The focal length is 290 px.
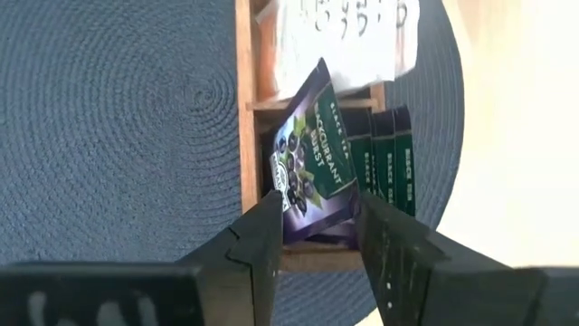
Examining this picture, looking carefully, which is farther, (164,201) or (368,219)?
(164,201)

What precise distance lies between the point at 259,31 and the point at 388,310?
0.17 m

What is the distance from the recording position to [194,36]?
0.21 metres

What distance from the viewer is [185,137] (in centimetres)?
20.1

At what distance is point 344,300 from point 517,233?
0.13 metres

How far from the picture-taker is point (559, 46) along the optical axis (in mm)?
218

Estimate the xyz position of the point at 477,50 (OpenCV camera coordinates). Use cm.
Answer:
(13.9, -8.3, 21.6)

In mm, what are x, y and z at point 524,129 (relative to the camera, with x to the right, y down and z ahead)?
(171, -24, 212)

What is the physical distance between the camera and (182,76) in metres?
0.20

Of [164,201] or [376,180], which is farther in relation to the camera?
[164,201]

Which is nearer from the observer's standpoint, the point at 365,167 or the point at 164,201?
the point at 365,167

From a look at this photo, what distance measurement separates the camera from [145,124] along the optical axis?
0.20m

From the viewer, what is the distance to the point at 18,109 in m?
0.20

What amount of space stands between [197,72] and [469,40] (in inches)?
7.91

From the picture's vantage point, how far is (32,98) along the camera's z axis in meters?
0.20

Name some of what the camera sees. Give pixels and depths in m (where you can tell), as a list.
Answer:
- brown wooden tray (245,136): 0.155 m
- dark purple-green tea sachet (312,154)

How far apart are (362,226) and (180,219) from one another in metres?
0.14

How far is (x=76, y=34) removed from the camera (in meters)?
0.20
